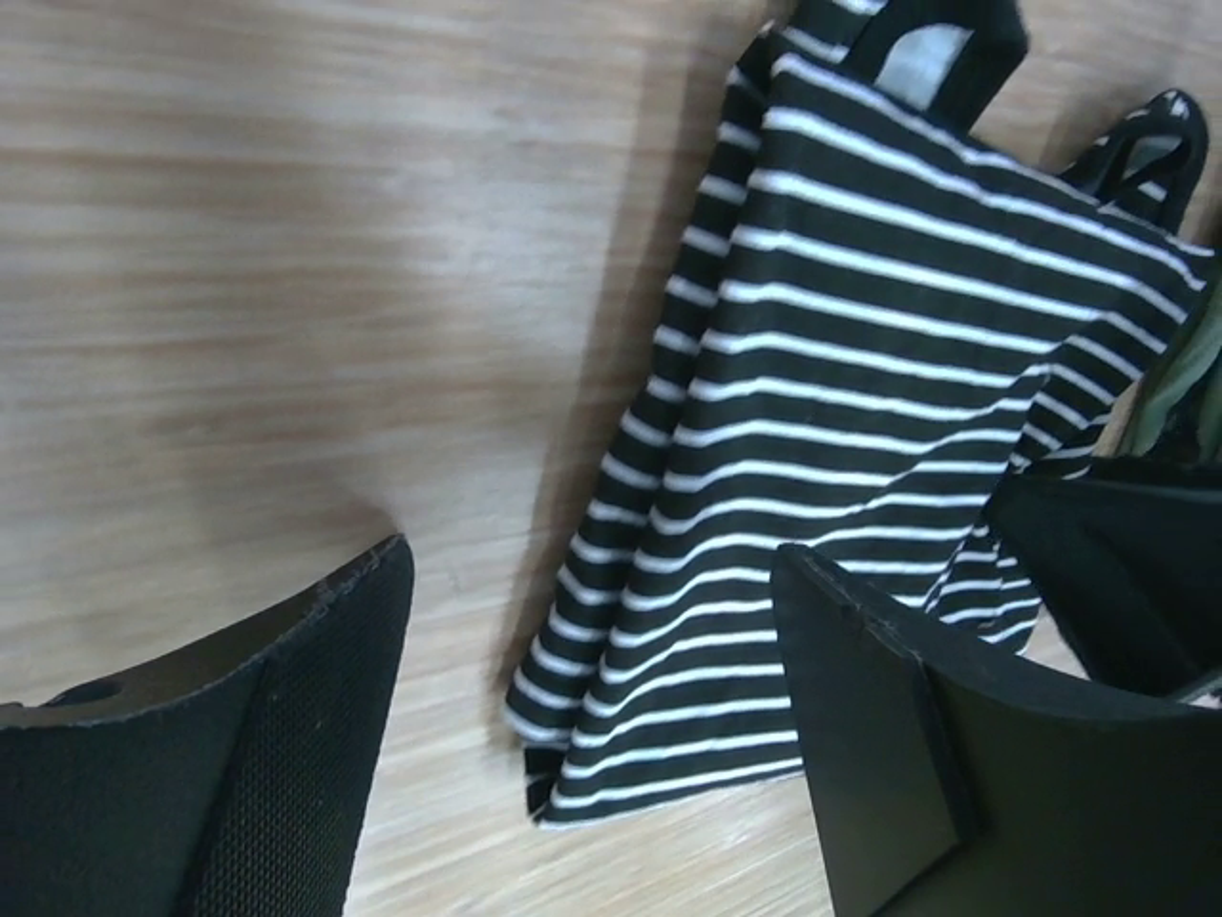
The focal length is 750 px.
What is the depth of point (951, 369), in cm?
17.5
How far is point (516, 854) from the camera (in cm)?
21.2
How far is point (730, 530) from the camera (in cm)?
16.5
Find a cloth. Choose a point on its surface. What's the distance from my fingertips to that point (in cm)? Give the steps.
Where the fingertips would meet: pixel (595, 554), depth ~ 14.9 cm
Cloth: pixel (902, 314), depth ~ 16.0 cm
Forward = object depth - fingertip depth = 16.0 - 14.9 = 1.1 cm
Right of the fingertips ~ 6.5 cm
Down from the fingertips ~ -5.0 cm
Distance = sqrt(forward**2 + right**2 + down**2) = sqrt(1.1**2 + 6.5**2 + (-5.0)**2) = 8.3 cm
